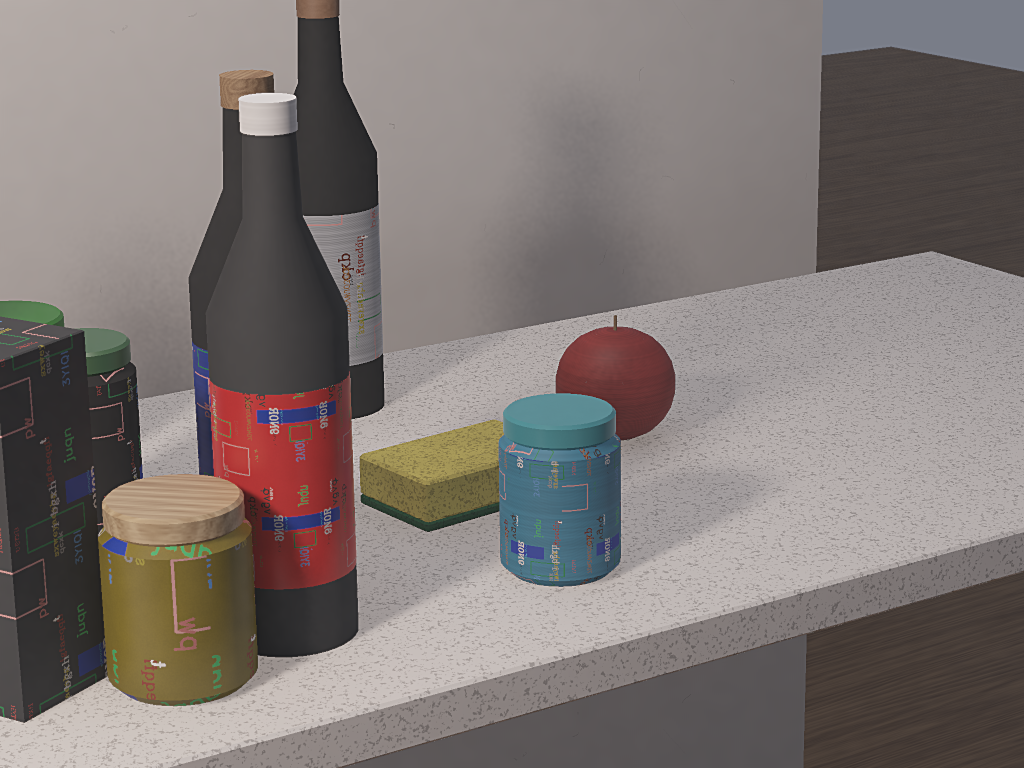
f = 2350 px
**Depth of the jar located at x=178, y=589 from the viewer?
1) 1.2 meters
2) 0.8 meters**
1

**Can you tell me whether the bottle located at x=285, y=398 or the sponge located at x=436, y=477 is closer to the camera?
1) the bottle
2) the sponge**
1

**Quick check: how far is the point at x=989, y=139 from the point at x=162, y=593?
1) 5.2 meters
2) 8.3 meters
3) 3.2 meters
4) 2.0 meters**
1

**How far back from the lens is the point at x=665, y=9?
1) 9.7 meters
2) 2.1 meters
3) 4.5 meters**
2

**How far off is the point at x=989, y=139 from whoever took this picture?
1) 10.2 meters
2) 6.1 meters**
2

**How far is the jar located at x=178, y=589 away from the bottle located at x=285, y=398?
1) 0.1 meters
2) 0.2 meters**
1

